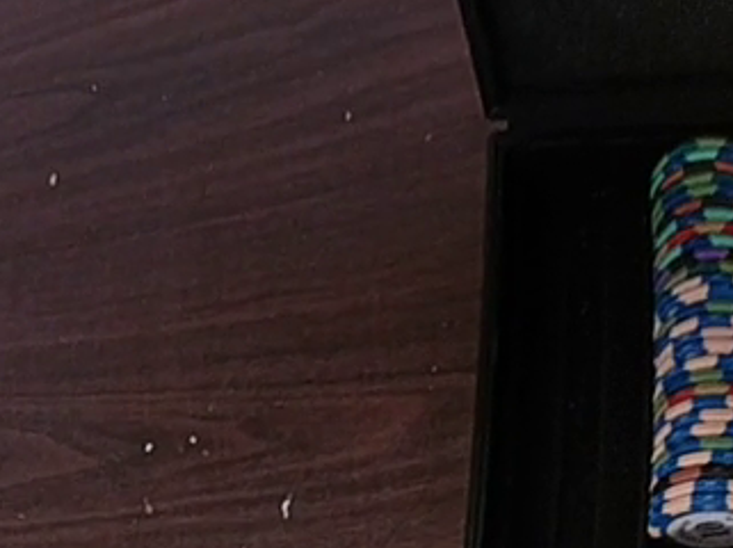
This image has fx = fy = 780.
**Question:** How far off is pixel (407, 485) from whoever took this picture?
**Answer:** Its depth is about 270 millimetres.

**Question:** How far away does pixel (172, 115) sit from the point where this was shot?
**Answer:** It's about 355 millimetres away.

**Question:** which is deeper pixel (245, 51) or pixel (617, 222)
**Answer:** Probably pixel (245, 51).

**Question:** Please tell me the depth of pixel (450, 393) as seen from the camera.
**Answer:** About 275 millimetres from the camera.

**Question:** Not the pixel distance, the real one: how far is pixel (245, 51) from pixel (460, 133)?
**Answer:** About 117 millimetres apart.

**Question:** Give me the range from the camera to pixel (460, 133).
**Answer:** 303 millimetres, roughly.

